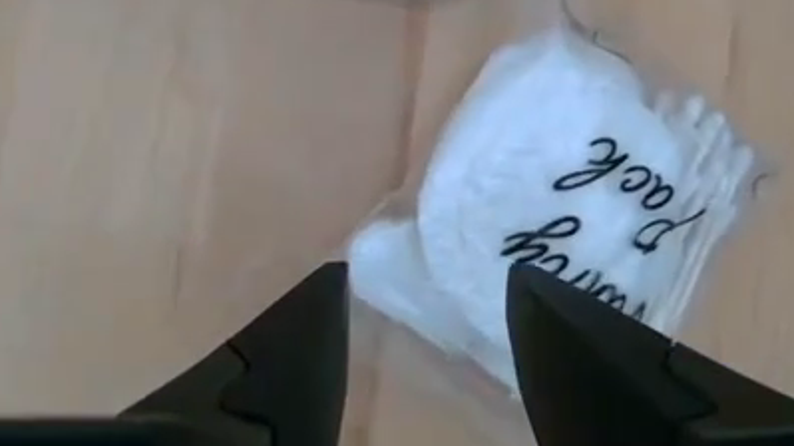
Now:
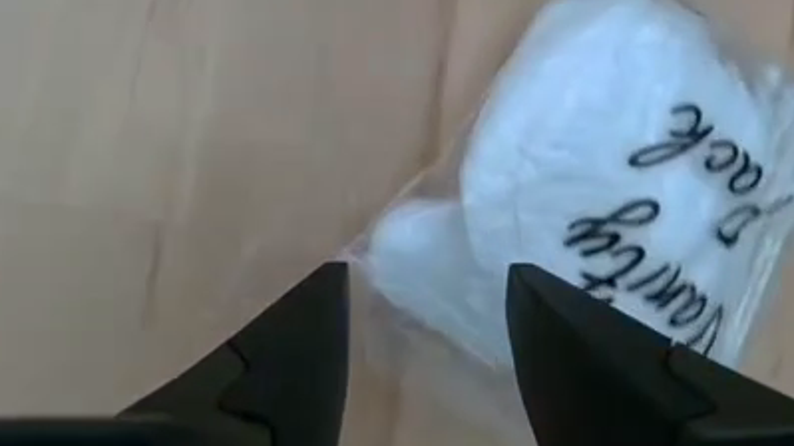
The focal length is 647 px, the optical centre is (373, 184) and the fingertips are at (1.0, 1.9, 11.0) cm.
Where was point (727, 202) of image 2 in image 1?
[641, 216]
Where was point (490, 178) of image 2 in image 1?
[440, 201]
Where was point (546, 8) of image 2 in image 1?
[491, 58]
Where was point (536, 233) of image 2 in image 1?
[477, 246]
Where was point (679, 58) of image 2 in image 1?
[601, 97]
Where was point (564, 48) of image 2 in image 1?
[504, 93]
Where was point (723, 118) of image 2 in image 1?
[638, 147]
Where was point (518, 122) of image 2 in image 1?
[463, 156]
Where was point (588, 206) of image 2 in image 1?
[520, 222]
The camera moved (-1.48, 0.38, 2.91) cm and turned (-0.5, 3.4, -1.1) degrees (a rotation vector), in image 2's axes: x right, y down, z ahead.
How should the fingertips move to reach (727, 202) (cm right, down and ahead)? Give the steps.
In image 1: (641, 216)
Lens distortion: small
Corrected for the turn = (641, 216) rotated by (0.5, -3.4, 1.1) degrees = (596, 214)
Shift in x = 596 - 727 = -131 px
Pixels from centre = 596 - 373 = 223 px
Depth = (focal length · move right - pixels from centre · move ahead) / shift = (647 · (-1.48) - 223 · 2.91) / (-131) = (-957.56 - 648.93) / (-131) = -1606.49 / (-131) = 12.3 cm
Right of the camera = (x - centre x) · depth / focal length = (727 - 373) · 12.3 / 647 = 6.7 cm
Down from the camera = (y - centre y) · depth / focal length = (202 - 184) · 12.3 / 647 = 0.3 cm
From the fingertips = (right, down, depth) - fingertips = (6.7, 0.3, 12.3) - (1.0, 1.9, 11.0) = (5.7, -1.6, 1.3) cm
Between the fingers? no
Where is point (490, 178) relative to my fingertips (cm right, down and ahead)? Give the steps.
In image 1: (440, 201)
Lens distortion: small
Corrected for the turn = (440, 201) rotated by (0.5, -3.4, 1.1) degrees = (401, 196)
Shift in x = 401 - 490 = -89 px
Pixels from centre = 401 - 373 = 28 px
Depth = (focal length · move right - pixels from centre · move ahead) / shift = (647 · (-1.48) - 28 · 2.91) / (-89) = (-957.56 - 81.48) / (-89) = -1039.04 / (-89) = 11.7 cm
Right of the camera = (x - centre x) · depth / focal length = (490 - 373) · 11.7 / 647 = 2.1 cm
Down from the camera = (y - centre y) · depth / focal length = (178 - 184) · 11.7 / 647 = -0.1 cm
From the fingertips = (right, down, depth) - fingertips = (2.1, -0.1, 11.7) - (1.0, 1.9, 11.0) = (1.1, -2.0, 0.7) cm
Between the fingers? maybe
